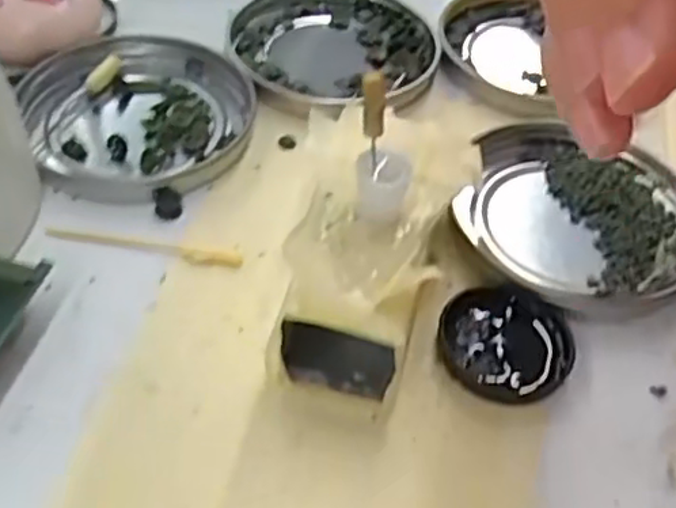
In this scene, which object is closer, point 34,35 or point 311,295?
point 311,295

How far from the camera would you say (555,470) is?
0.648ft

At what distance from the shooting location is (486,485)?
0.638 feet

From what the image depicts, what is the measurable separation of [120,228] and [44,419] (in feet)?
0.217

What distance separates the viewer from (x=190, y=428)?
19.9cm

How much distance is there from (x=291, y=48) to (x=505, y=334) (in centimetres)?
15.0

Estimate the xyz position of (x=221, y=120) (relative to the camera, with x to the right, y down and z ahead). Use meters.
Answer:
(-0.040, -0.047, 0.279)

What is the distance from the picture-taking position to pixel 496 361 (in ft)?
0.712

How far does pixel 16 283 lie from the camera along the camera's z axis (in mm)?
204

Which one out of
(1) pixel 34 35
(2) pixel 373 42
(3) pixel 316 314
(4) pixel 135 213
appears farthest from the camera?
(2) pixel 373 42

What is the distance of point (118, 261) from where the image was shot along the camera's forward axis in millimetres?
233

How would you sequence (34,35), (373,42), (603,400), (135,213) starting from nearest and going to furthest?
(603,400) < (135,213) < (34,35) < (373,42)

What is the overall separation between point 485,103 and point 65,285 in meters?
0.163

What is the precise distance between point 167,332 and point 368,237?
0.063 metres

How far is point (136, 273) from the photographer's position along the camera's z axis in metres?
0.231

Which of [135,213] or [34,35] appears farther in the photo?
[34,35]

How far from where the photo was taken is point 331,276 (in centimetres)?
19.0

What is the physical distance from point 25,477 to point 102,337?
43mm

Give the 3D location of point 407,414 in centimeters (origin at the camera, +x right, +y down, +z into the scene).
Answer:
(1.8, 4.1, 20.6)

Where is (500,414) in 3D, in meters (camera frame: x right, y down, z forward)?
(0.042, 0.041, 0.207)

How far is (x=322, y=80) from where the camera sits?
0.300 metres

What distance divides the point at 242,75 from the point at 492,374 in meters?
0.140

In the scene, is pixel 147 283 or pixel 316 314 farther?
pixel 147 283
